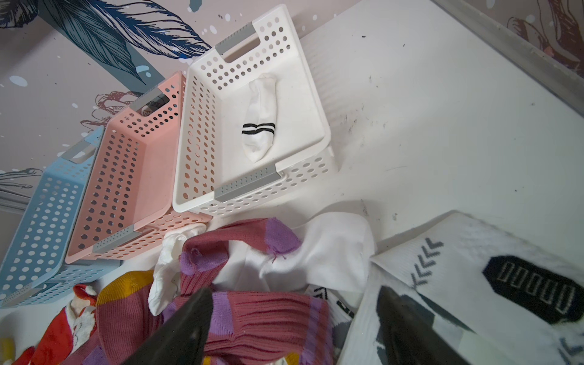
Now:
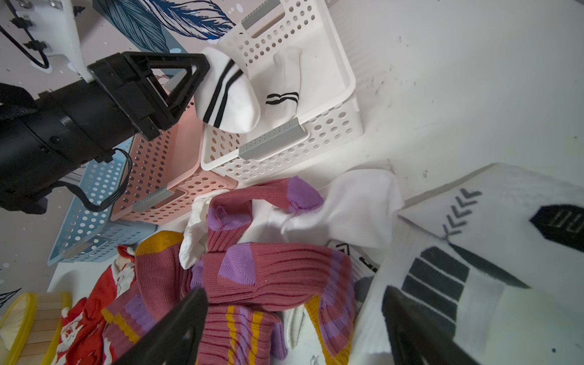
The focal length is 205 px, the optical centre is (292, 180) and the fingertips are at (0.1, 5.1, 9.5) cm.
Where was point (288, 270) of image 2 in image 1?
[268, 322]
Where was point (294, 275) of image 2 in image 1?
[274, 330]
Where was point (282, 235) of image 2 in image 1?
[260, 279]
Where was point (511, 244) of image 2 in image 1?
[467, 296]
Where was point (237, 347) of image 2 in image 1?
out of view
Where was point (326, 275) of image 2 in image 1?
[305, 329]
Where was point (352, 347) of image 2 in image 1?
out of view
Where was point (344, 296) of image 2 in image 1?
[322, 350]
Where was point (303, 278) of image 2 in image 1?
[283, 334]
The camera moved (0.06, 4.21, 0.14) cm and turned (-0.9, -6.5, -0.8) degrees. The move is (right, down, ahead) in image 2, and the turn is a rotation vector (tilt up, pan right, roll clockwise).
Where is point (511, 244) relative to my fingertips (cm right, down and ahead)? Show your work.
Match in image 1: (467, 296)
Lens distortion: small
With the camera's turn undone = (467, 296) rotated by (0.9, 6.5, 0.8) degrees = (508, 307)
Shift in y = 307 - 244 = 63 px
Pixels from centre = 307 - 180 = 127 px
Depth = (focal length * move down - pixels from centre * move ahead) / shift = (205 * 4.21 - 127 * 0.14) / 63 = (863.05 - 17.78) / 63 = 845.27 / 63 = 13.4 cm
Right of the camera: about 14.3 cm
Down from the camera: about 3.9 cm
Offset = (right, down, depth) - fingertips = (14.3, 3.9, 13.4) - (0.1, 5.1, 9.5) = (14.2, -1.2, 3.9) cm
Between the fingers? no
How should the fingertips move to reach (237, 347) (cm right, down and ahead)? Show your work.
Match in image 1: out of view, so can't triangulate
Depth by eye: about 22.1 cm
Right of the camera: about -6.0 cm
Down from the camera: about 16.9 cm
Offset = (right, down, depth) - fingertips = (-6.0, 16.9, 22.1) - (0.1, 5.1, 9.5) = (-6.1, 11.8, 12.6) cm
Between the fingers? no
